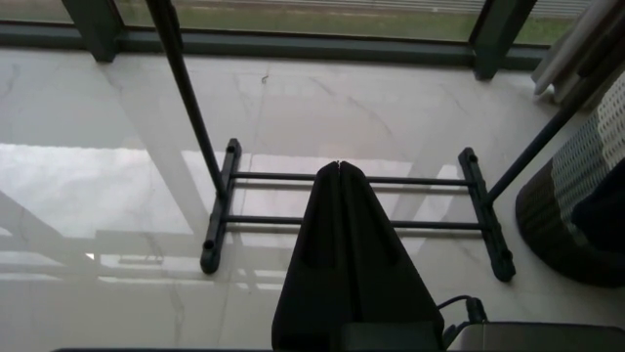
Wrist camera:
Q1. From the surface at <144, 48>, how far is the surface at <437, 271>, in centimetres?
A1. About 132 centimetres apart.

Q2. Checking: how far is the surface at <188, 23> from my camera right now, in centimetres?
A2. The depth is 127 centimetres.

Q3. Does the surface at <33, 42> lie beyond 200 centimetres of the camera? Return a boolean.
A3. False

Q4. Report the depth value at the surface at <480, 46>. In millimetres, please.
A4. 1229 millimetres, roughly.

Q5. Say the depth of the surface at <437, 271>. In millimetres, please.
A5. Depth: 777 millimetres.

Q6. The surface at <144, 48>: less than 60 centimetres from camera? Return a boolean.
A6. False

